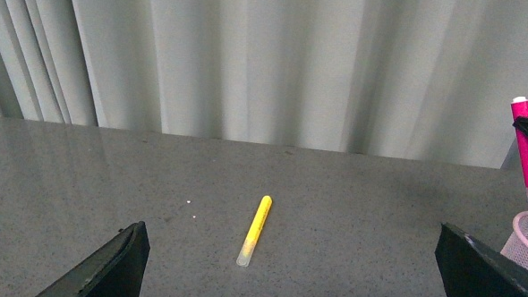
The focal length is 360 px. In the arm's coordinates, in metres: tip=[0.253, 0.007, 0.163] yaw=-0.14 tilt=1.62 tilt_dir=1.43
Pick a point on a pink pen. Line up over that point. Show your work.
Pink pen: at (520, 104)
Going straight down, the gripper lands: below the picture
Gap right in the picture: about 0.233 m
Gap up in the picture: about 0.228 m
Picture right, in the arm's axes = (cos(yaw), sin(yaw)) = (cos(-0.14), sin(-0.14)) = (0.990, -0.140)
Picture up, in the arm's axes = (-sin(yaw), cos(yaw)) = (0.140, 0.990)
Move = gap right * picture right + gap up * picture up = 0.233 * (0.990, -0.140) + 0.228 * (0.140, 0.990) = (0.263, 0.193) m
Target = tip + move = (0.253, 0.007) + (0.263, 0.193) = (0.516, 0.200) m
Distance to move = sqrt(0.263^2 + 0.193^2) = 0.326 m
Lined up already (within 0.02 m)? 0.326 >= 0.02, so no
